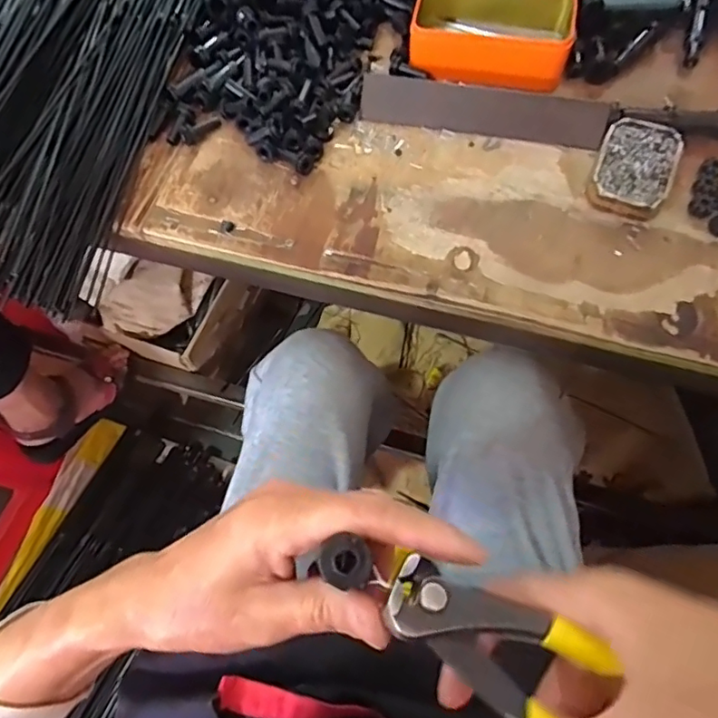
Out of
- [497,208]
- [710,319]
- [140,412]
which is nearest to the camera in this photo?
[710,319]

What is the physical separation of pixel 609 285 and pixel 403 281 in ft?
0.54

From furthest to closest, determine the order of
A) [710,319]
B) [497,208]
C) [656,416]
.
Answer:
1. [656,416]
2. [497,208]
3. [710,319]

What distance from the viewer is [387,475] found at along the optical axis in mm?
1043

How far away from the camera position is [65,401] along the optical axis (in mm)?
931

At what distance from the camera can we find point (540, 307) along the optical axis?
42.9 centimetres

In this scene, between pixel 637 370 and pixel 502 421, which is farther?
pixel 637 370

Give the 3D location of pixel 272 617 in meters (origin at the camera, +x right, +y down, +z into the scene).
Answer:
(-0.034, 0.103, 0.217)

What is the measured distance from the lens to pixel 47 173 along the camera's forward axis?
1.567ft

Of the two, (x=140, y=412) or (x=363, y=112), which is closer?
(x=363, y=112)

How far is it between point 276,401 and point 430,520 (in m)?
0.30

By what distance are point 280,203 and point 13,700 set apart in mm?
385

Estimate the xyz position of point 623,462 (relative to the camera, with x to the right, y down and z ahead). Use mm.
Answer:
(499, 196, 1032)

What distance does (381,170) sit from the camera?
1.608 ft

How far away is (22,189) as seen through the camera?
1.539ft

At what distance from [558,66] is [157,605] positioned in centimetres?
51.8

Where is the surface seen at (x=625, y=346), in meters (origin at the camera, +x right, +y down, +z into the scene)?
(0.203, -0.009, 0.417)

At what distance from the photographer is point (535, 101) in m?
0.49

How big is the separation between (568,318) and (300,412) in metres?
0.23

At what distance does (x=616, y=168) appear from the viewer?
0.46 metres

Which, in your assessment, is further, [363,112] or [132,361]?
[132,361]

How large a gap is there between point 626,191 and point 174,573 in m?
0.44

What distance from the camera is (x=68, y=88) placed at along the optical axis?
1.657 feet
